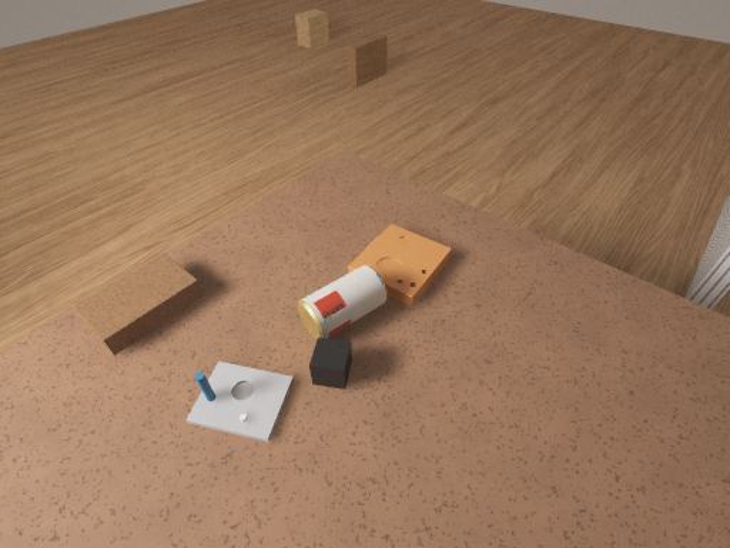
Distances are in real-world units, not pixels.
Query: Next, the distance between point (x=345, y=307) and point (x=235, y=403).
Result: 7 inches
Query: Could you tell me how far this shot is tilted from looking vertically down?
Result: 45 degrees
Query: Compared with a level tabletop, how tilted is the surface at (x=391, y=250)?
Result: 1 degree
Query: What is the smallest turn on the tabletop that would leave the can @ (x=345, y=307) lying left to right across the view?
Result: 38 degrees
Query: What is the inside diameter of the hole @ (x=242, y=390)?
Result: 1 inch
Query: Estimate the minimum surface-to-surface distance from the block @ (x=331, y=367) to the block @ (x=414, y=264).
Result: 5 inches
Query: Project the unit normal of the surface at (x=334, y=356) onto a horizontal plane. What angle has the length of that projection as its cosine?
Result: 90 degrees
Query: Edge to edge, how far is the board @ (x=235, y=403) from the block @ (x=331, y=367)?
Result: 1 inch
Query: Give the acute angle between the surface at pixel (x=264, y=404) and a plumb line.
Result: 90 degrees
